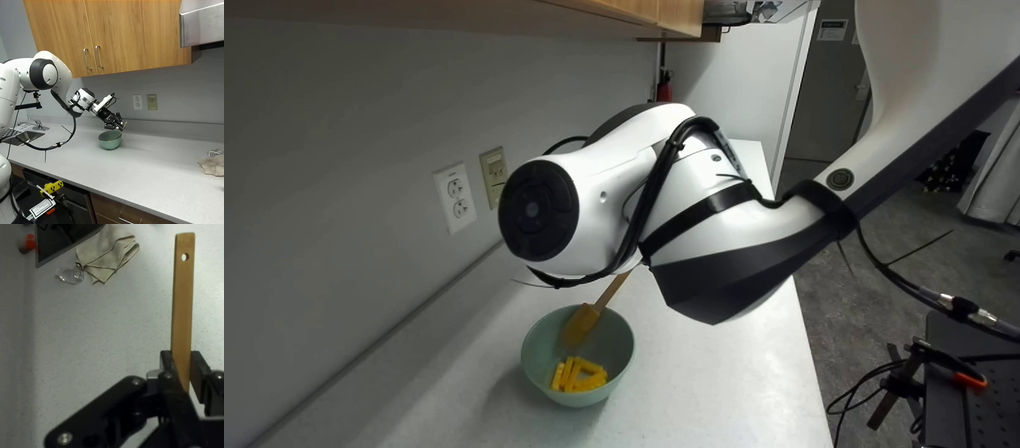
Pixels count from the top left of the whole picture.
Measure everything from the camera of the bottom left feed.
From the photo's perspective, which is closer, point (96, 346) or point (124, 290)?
point (96, 346)

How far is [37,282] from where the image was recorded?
2.272ft

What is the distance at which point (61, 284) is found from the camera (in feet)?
2.058

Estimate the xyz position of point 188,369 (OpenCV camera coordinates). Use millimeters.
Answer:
(54, 24, 155)

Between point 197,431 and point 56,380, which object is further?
point 56,380

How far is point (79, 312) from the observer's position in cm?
53.1

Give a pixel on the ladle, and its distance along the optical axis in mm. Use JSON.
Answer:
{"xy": [183, 302], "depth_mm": 153}

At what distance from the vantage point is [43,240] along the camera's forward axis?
32.46 inches

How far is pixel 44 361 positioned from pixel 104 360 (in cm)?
14.5

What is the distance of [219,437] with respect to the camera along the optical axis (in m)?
0.081

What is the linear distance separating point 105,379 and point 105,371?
1.7cm

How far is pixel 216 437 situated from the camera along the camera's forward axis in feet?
0.267

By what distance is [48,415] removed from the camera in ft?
1.377

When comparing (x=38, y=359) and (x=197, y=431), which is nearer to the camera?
(x=197, y=431)

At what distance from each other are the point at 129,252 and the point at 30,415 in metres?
0.422

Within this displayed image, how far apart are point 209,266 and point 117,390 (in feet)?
1.323

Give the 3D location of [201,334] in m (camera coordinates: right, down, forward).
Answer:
(0.148, -0.003, 0.364)

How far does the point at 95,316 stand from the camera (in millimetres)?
500
